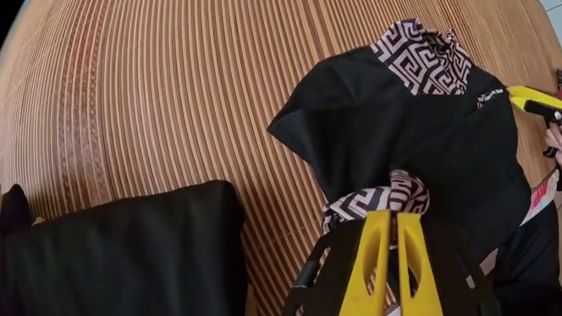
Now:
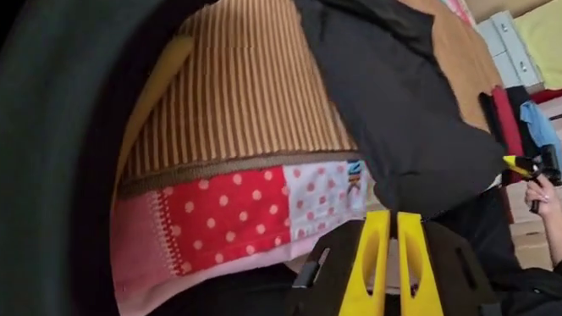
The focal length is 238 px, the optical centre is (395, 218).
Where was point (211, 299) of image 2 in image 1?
out of view
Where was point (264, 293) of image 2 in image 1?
out of view
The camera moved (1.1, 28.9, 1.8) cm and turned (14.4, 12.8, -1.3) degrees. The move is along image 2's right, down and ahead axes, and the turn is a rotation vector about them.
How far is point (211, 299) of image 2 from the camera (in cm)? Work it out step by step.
In image 1: out of view, so can't triangulate
Estimated depth ≈ 18.8 cm
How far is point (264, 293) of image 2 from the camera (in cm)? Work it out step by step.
In image 1: out of view, so can't triangulate
Estimated depth ≈ 23.3 cm
